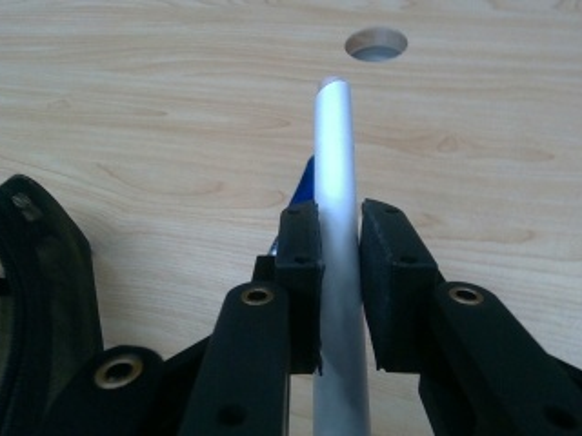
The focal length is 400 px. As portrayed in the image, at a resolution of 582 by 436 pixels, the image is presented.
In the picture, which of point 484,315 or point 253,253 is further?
point 253,253

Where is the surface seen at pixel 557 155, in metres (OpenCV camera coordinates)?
(0.155, -0.036, 0.224)

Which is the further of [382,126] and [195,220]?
[382,126]

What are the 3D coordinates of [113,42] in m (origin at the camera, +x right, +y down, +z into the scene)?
(-0.169, -0.168, 0.379)

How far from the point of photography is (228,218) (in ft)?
0.759

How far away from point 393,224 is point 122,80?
321 millimetres

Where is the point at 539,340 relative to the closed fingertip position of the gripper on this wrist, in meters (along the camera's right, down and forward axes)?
(0.096, 0.047, 0.056)

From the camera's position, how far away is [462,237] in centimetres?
20.2

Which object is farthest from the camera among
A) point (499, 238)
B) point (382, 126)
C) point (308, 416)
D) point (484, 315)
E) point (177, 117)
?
point (177, 117)

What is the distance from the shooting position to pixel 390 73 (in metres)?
0.290

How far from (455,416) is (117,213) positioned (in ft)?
0.756

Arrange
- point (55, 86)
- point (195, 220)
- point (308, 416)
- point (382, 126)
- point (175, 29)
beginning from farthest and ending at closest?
point (175, 29) > point (55, 86) > point (382, 126) > point (195, 220) > point (308, 416)

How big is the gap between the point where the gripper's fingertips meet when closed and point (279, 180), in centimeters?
13.6

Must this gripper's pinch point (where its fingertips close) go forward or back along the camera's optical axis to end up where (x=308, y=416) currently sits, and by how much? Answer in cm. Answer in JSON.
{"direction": "forward", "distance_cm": 5.2}

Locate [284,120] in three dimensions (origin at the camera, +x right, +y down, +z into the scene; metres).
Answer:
(-0.004, -0.068, 0.275)

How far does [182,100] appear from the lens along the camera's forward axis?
0.307 meters

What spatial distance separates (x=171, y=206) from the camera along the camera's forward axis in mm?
244

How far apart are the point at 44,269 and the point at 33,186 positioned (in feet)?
0.176

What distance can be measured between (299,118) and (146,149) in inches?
4.30

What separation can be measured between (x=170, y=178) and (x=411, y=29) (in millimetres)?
228

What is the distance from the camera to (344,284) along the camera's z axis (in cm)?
9.1

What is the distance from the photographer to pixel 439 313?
68 mm

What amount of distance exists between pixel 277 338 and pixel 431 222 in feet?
0.554

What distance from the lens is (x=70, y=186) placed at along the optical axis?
26.8 centimetres

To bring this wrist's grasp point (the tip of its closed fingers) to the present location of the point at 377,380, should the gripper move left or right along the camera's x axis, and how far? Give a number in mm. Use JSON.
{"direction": "right", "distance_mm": 26}

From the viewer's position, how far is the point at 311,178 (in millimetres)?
226
